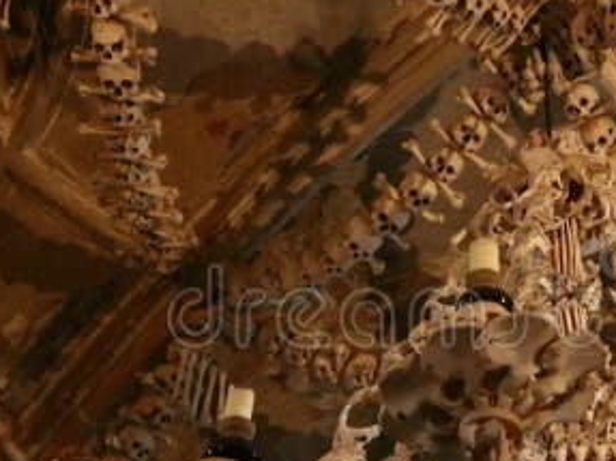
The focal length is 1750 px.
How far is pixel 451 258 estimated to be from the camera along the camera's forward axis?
4767 millimetres

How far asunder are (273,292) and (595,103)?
96cm

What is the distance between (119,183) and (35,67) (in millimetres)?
720

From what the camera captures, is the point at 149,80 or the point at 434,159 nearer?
the point at 434,159

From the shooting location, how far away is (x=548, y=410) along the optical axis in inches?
104

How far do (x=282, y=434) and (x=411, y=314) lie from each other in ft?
1.92

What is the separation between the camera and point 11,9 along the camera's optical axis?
4.59 metres

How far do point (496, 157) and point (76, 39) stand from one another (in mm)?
1134

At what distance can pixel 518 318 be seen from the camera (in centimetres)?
259

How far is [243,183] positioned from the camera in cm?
462

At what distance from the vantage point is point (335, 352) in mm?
4247

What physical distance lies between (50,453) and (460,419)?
7.24 feet

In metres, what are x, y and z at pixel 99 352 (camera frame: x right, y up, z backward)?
(-0.55, -0.33, -4.73)

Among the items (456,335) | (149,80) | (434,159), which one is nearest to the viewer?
(456,335)

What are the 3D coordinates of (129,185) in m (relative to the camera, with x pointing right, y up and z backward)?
(-0.40, 0.10, -4.09)

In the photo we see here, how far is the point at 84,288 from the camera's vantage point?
478cm

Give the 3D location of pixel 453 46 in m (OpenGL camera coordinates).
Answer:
(0.36, 0.45, -4.32)

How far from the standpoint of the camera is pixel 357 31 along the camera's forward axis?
448 cm

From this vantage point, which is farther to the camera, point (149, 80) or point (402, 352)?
point (149, 80)

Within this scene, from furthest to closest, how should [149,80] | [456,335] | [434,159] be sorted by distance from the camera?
[149,80]
[434,159]
[456,335]

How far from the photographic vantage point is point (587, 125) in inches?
150

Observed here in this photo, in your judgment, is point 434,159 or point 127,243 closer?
point 434,159

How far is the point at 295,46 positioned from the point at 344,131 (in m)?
0.25
